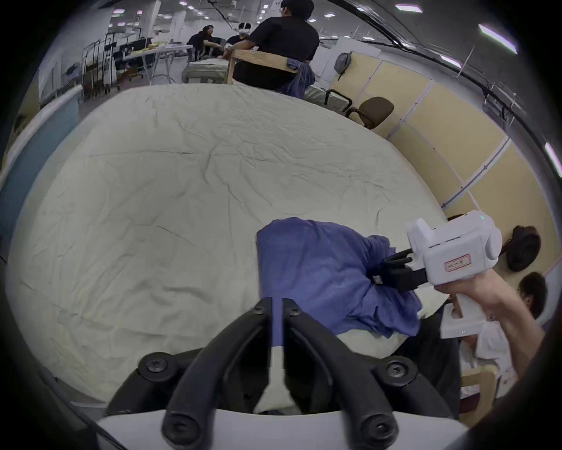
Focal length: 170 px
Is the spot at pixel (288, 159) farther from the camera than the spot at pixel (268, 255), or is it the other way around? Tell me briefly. The spot at pixel (288, 159).
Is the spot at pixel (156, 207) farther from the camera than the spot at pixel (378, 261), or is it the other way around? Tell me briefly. The spot at pixel (378, 261).
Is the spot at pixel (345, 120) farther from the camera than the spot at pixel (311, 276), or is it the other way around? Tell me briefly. The spot at pixel (345, 120).
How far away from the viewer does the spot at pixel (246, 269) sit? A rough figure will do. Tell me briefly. 22 centimeters, roughly.
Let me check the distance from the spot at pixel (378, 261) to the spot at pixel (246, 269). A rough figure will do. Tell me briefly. Straight line: 24 centimeters.
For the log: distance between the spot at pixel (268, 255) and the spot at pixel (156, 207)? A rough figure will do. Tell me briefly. roughly 19 centimeters
